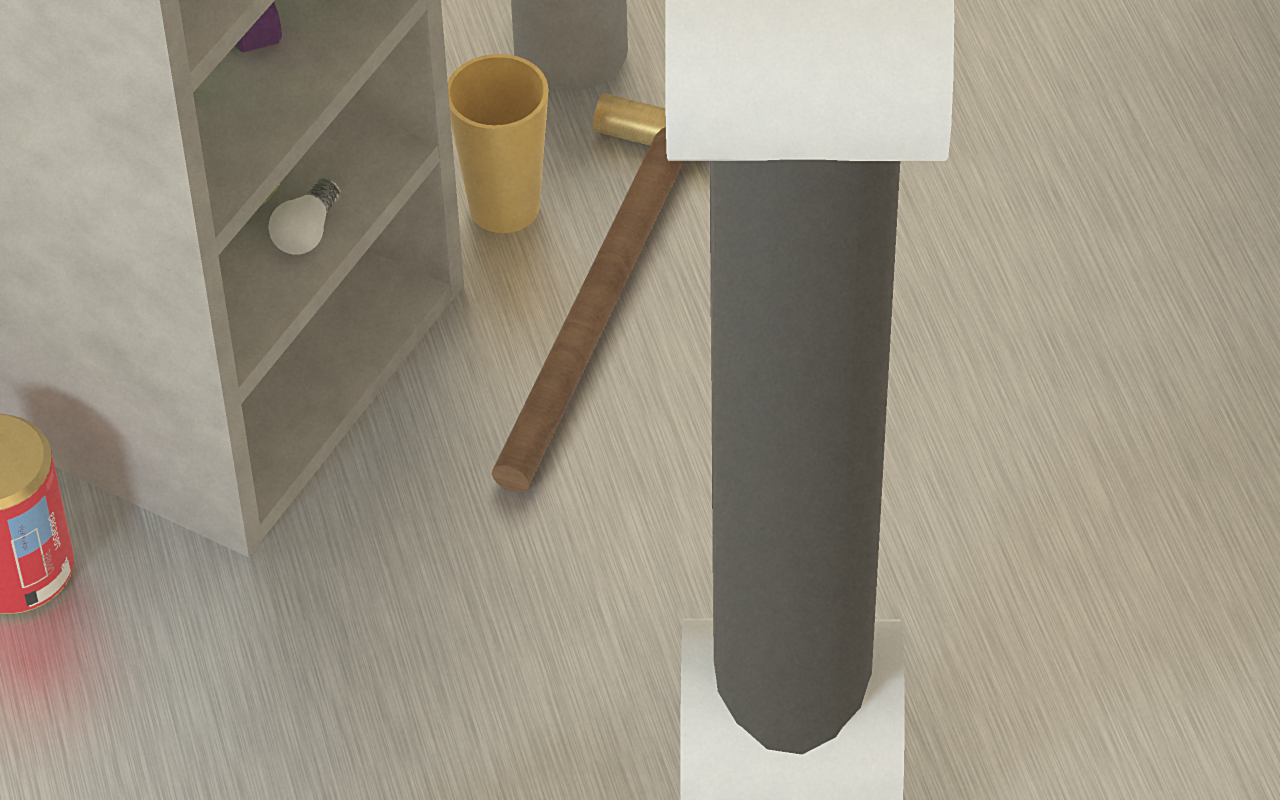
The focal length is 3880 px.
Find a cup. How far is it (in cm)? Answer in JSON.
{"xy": [500, 138], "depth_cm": 246.3}
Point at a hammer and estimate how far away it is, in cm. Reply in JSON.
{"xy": [593, 289], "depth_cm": 248.1}
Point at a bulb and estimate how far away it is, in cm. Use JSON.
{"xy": [303, 218], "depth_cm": 231.9}
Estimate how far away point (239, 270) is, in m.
2.335
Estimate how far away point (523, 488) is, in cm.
240.3
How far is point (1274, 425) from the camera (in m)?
2.433
